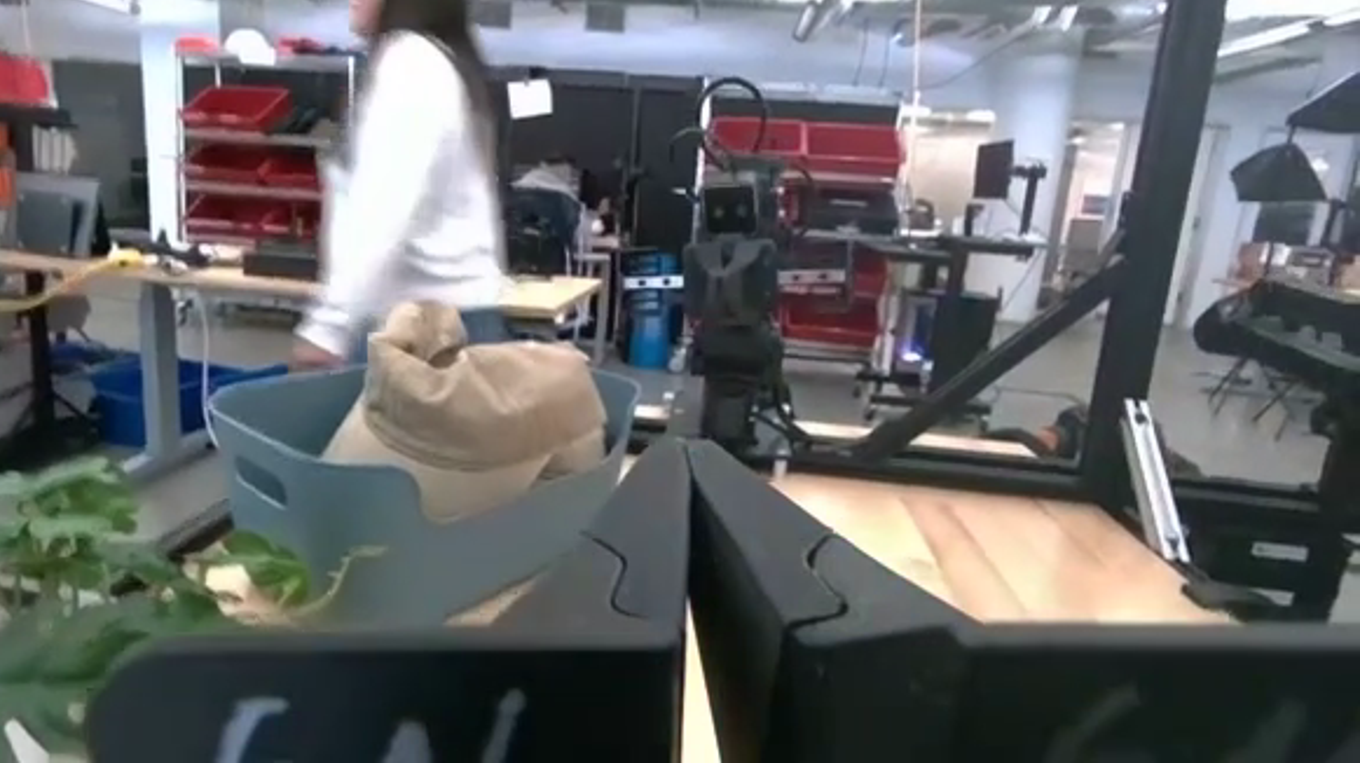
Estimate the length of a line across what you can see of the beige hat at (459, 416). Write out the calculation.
Real size ≈ 16.0 cm
Edge pixels: (365, 380), (590, 467)
Size in the image = √((590 − 365)² + (467 − 380)²) = 241 px
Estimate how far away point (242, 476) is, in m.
0.452
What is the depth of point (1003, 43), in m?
4.530
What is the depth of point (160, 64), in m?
4.964
